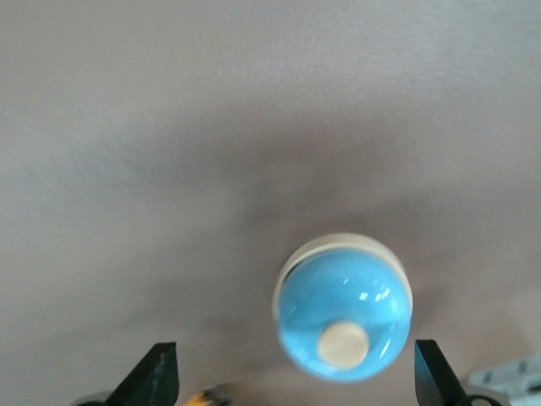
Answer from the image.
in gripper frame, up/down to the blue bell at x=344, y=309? Up: 1.9 cm.
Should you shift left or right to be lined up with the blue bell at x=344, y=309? Right.
